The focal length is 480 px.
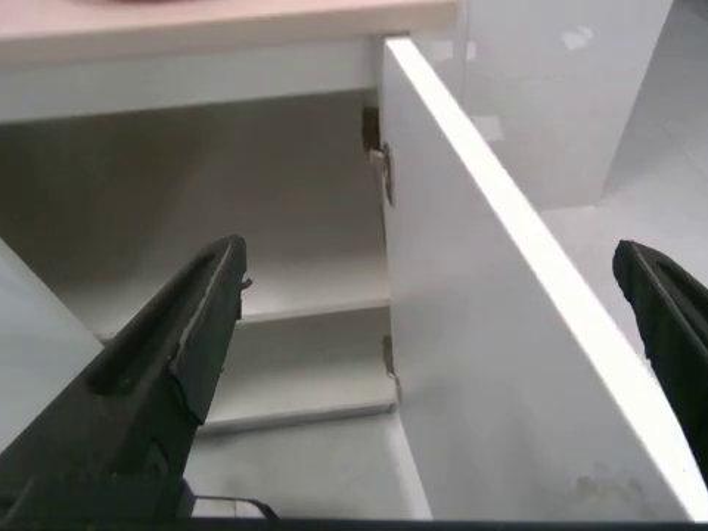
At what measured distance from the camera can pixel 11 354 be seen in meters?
0.658

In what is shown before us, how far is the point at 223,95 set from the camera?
369 mm

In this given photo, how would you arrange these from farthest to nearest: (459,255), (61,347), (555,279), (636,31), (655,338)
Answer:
(636,31)
(61,347)
(459,255)
(555,279)
(655,338)

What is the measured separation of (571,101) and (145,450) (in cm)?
115.2

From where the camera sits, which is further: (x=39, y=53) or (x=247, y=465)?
(x=247, y=465)

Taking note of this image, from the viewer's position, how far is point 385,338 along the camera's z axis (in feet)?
2.698

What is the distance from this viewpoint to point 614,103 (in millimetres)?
1039

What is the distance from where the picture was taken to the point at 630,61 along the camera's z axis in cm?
95.5

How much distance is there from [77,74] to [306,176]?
1.332 ft

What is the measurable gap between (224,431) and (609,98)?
1.068 metres

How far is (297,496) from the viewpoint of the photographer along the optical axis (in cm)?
83.4

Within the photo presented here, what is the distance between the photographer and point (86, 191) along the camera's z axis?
767 mm

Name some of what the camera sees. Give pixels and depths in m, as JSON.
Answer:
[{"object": "open cabinet", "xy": [164, 221], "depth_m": 0.720}]

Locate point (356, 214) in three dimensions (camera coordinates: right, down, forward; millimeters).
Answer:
(4, -73, 682)

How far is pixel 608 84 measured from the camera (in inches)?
39.42

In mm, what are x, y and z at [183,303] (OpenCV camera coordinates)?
(-34, 7, 98)

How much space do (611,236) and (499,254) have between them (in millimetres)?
1063
